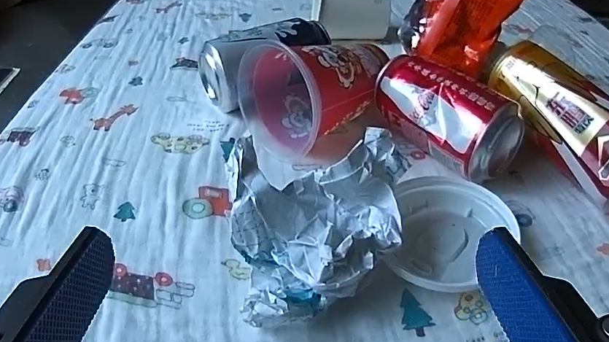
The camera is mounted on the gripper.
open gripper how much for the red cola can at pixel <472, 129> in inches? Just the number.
2.4
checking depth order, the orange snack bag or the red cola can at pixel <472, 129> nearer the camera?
red cola can
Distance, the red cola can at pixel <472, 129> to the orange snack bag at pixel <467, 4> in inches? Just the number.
4.7
